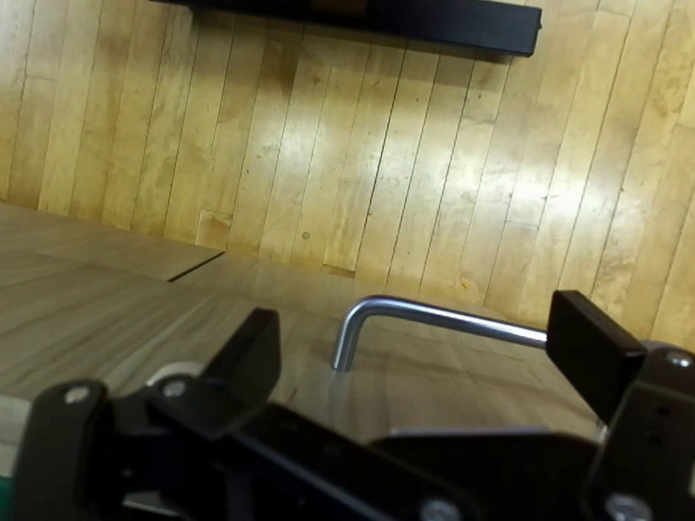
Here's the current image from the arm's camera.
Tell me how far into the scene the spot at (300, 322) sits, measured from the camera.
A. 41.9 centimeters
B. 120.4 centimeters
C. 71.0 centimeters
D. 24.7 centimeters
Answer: D. 24.7 centimeters
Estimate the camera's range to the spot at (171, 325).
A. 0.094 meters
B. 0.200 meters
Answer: B. 0.200 meters
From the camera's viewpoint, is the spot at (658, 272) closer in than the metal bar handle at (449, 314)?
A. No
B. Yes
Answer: A. No
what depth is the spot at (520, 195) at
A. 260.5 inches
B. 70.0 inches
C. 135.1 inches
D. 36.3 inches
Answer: D. 36.3 inches
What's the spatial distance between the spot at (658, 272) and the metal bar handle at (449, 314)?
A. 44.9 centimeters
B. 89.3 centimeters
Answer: B. 89.3 centimeters
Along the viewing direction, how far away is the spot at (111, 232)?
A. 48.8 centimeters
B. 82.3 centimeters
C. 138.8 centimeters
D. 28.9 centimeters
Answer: B. 82.3 centimeters
